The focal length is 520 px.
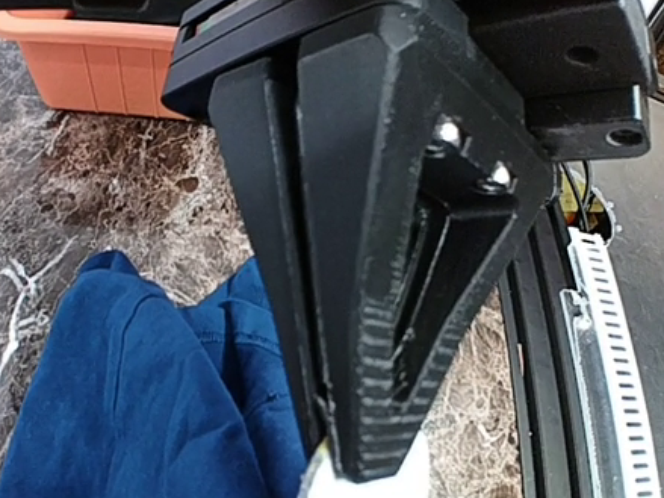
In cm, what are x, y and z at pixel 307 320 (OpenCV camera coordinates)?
(-0.4, 1.2, 8.8)

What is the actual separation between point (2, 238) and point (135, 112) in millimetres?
147

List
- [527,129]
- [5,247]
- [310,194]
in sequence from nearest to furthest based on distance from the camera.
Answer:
[310,194], [527,129], [5,247]

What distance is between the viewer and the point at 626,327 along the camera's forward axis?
1.270 feet

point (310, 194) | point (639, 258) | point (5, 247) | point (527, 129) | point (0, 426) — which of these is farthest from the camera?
point (639, 258)

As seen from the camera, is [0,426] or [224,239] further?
[224,239]

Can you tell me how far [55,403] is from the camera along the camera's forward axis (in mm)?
228

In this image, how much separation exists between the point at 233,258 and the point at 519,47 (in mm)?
281

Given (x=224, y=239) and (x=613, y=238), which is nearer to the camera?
(x=224, y=239)

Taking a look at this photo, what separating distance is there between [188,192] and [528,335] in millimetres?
271

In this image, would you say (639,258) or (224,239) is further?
(639,258)

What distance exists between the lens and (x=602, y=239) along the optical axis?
44.3cm

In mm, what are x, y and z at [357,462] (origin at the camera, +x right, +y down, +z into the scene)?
(5, 38, 86)

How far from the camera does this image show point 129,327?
0.789 ft

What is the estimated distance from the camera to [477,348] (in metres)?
0.345

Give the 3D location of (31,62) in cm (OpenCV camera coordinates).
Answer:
(-22.5, -14.3, 33.0)

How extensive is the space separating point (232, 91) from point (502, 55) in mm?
51

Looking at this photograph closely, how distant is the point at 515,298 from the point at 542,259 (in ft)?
0.182

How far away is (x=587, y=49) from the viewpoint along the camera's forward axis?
8.1cm

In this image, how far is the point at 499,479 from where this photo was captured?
0.957ft

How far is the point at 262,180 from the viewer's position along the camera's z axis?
89 millimetres

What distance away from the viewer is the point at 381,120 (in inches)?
2.86

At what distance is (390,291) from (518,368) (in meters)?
0.298
